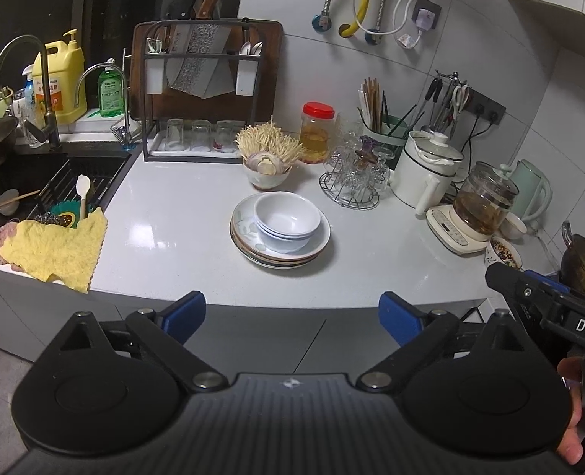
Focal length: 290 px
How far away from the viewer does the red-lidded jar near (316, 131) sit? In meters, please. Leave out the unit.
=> 0.795
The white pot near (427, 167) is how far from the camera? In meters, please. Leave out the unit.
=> 0.695
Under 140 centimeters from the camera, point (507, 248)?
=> yes
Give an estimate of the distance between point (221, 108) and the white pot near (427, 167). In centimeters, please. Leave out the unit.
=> 58.5
